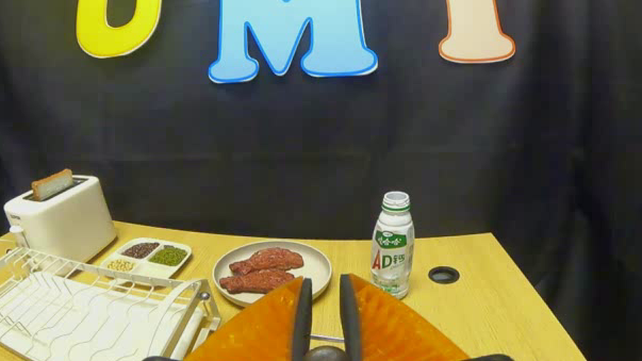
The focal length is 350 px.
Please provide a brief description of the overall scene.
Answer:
A light wooden table stands before a dark curtain decorated with large colorful letters. On it are a toaster holding bread, a white rack, a divided dish of small foods, a plate with two reddish-brown pieces that look like meat, and a white bottle with green markings. The orange and black fingers of a gripper extend into view from the bottom edge.
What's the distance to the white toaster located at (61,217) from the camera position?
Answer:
50.2 cm.
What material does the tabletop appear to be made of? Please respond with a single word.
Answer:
Wood
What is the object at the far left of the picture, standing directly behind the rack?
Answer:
A white toaster
